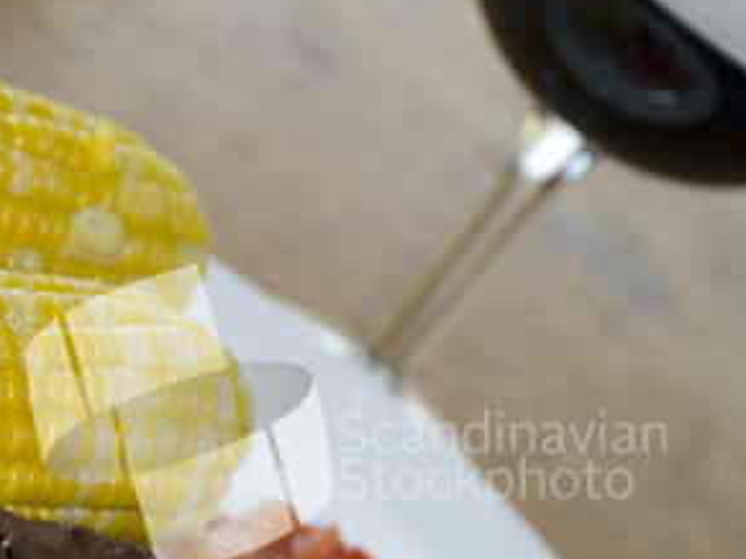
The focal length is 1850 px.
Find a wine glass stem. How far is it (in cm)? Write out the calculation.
Location: (480, 242)
Edge pixels: (383, 365), (570, 126)
Apparent size = √((570 − 383)² + (365 − 126)²) = 303 px
Physical size ≈ 8.2 cm
Depth = focal length × physical size ÷ apparent size = 1850 × 8.2 ÷ 303 = 50.1 cm
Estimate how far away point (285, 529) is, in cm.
40.1
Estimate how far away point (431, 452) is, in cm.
45.6
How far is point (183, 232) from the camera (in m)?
0.402
